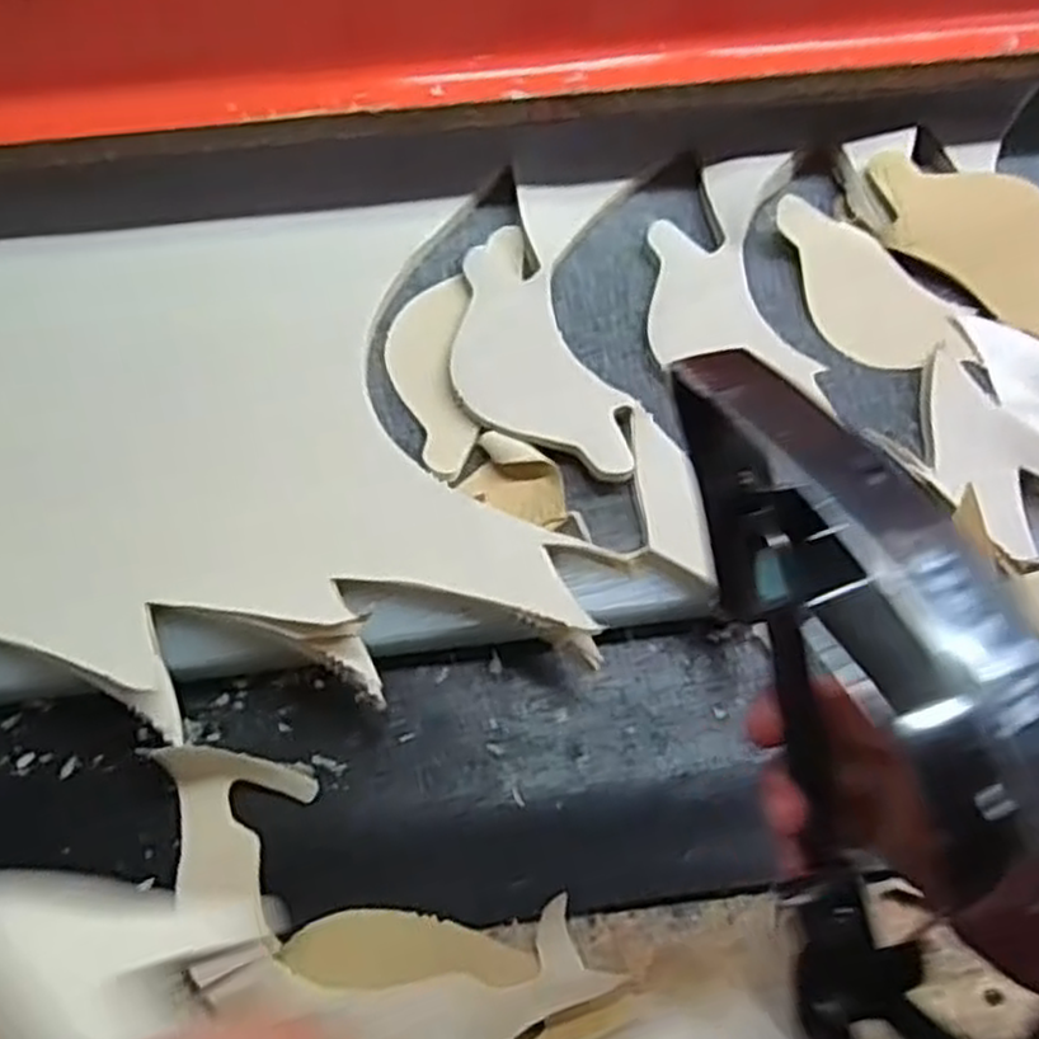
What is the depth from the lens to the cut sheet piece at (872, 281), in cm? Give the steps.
Edges: (784, 195), (973, 358)
Physical size across the view ≈ 14.8 cm
Size in the image = √((973 - 784)² + (358 - 195)²) = 250 px
Focal length ≈ 940 px
Depth = focal length × physical size / size in the image = 940 × 14.8 / 250 = 55.6 cm
